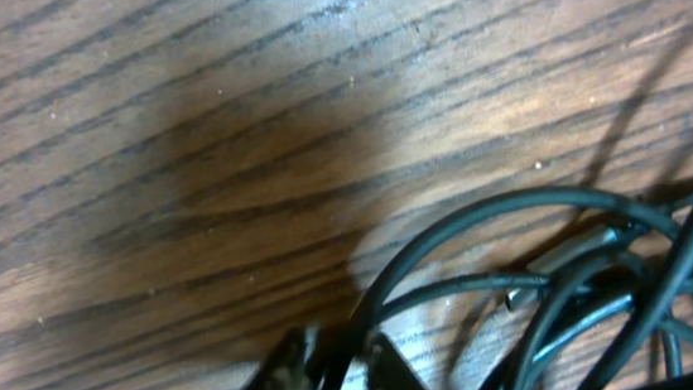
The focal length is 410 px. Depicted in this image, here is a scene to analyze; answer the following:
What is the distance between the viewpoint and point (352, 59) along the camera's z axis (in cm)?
8.3

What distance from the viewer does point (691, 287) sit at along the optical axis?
101 millimetres

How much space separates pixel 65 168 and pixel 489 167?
0.089 m

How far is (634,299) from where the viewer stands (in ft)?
0.314

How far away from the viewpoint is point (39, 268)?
0.277 feet

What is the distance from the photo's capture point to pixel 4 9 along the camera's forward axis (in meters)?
0.074

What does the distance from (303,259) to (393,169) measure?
28 mm

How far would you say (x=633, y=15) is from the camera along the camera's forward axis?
8.9cm

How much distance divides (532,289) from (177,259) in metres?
0.082

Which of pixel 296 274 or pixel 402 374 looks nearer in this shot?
pixel 402 374

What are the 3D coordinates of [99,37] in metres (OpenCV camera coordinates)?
(-0.046, -0.030, 0.077)

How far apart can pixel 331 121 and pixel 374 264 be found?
1.32 inches

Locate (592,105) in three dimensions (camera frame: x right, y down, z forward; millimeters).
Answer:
(55, -20, 92)

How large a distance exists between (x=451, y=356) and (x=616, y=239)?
0.049 meters

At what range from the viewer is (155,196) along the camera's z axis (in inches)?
3.32

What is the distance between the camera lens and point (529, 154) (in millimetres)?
93

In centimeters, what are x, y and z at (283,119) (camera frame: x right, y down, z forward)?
(-1.3, -1.5, 8.4)

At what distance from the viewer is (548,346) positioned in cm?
9.9
